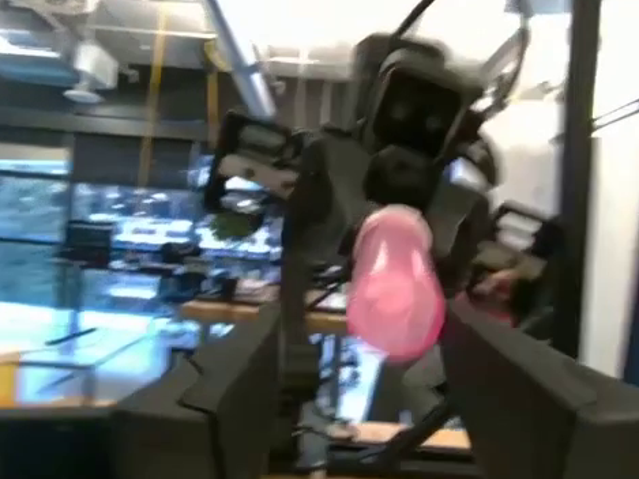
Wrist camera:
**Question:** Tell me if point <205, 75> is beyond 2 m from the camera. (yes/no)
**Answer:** Yes

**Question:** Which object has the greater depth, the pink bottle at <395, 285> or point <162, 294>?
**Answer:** point <162, 294>

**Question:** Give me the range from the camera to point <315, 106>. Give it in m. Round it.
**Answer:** 3.9

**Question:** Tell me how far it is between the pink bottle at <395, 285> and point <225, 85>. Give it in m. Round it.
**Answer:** 4.2

